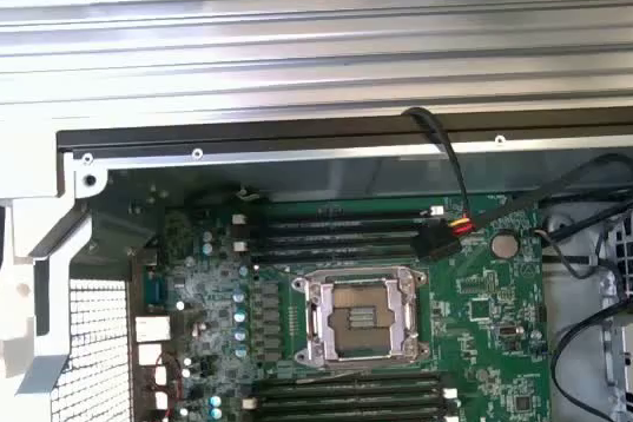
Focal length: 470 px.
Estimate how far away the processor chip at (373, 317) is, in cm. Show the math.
Actual size ≈ 8.4 cm
Opposite edges: (306, 319), (416, 316)
Size in the image = √((416 - 306)² + (319 - 316)²) = 110 px
Depth = focal length · actual size / size in the image = 470 · 8.4 / 110 = 35.9 cm
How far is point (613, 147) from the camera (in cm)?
22.1
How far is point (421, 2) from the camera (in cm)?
39.1
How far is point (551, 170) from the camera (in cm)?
26.9
